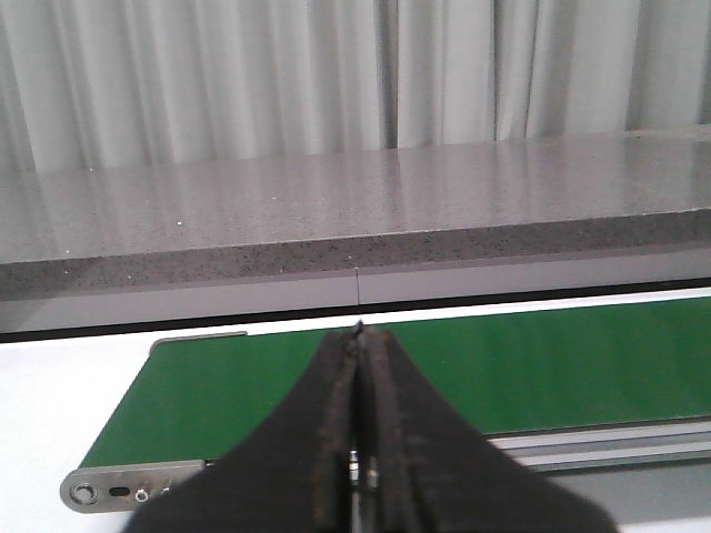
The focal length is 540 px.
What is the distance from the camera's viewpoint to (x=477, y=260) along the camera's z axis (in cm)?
61.0

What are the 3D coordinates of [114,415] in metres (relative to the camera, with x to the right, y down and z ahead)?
(-0.157, 0.113, 0.358)

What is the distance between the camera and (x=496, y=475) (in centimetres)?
6.6

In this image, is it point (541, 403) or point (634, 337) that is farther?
point (634, 337)

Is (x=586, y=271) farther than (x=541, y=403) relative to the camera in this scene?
Yes

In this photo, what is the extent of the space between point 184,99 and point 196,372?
0.741 meters

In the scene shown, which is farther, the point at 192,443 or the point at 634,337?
the point at 634,337

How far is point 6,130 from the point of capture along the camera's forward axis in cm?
103.0

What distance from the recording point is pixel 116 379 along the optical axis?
52.9cm

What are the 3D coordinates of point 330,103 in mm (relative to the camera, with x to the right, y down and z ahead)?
(-49, -259, 1022)

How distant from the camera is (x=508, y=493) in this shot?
6.2 cm

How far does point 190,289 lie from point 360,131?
1.768 ft

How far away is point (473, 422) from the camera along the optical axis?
32.2 centimetres

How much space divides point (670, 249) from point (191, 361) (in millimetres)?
522

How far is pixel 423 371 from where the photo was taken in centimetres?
38.0

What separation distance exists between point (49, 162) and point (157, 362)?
813 millimetres

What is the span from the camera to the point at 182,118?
1031 mm
